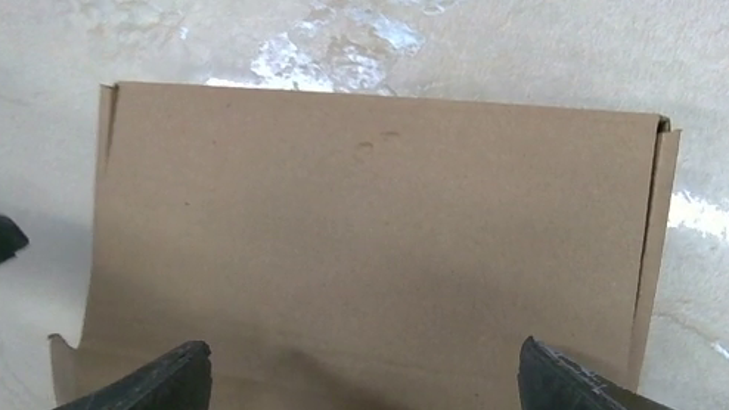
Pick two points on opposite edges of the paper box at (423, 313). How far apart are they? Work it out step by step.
Actual size ≈ 17.7 cm
Edges: (95, 249), (640, 356)
Size in pixels = √((640 − 95)² + (356 − 249)²) = 555 px
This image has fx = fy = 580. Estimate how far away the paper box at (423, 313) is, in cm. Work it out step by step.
Depth = focal length × actual size / size in pixels = 580 × 17.7 / 555 = 18.5 cm
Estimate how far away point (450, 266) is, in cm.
17.1
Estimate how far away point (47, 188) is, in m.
0.265
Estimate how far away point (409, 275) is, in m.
0.174
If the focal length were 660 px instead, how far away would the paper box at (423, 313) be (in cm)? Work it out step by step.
Depth = focal length × actual size / size in pixels = 660 × 17.7 / 555 = 21.0 cm
